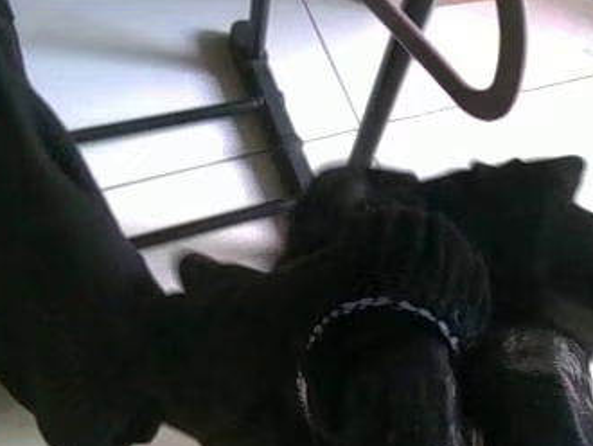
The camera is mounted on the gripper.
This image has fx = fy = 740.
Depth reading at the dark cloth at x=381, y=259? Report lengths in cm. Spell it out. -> Ten centimetres.
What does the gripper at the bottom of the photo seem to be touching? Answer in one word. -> Cloth
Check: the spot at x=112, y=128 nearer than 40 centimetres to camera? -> No.
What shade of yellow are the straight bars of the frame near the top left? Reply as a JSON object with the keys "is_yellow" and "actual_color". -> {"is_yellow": false, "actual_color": "black"}
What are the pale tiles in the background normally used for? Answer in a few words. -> Covering a floor
